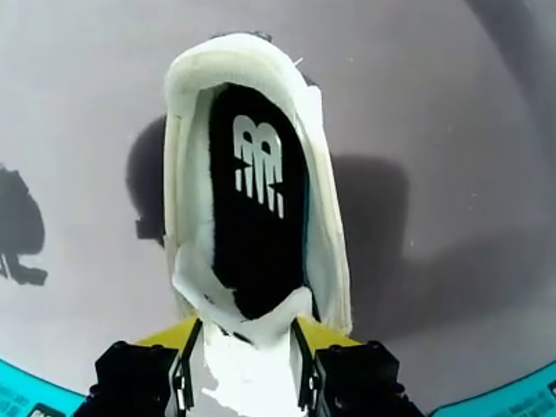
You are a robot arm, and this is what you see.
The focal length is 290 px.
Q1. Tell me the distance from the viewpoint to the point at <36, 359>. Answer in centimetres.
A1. 26

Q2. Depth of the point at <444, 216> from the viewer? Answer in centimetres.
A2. 22

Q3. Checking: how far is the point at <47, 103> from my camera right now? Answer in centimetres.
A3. 19

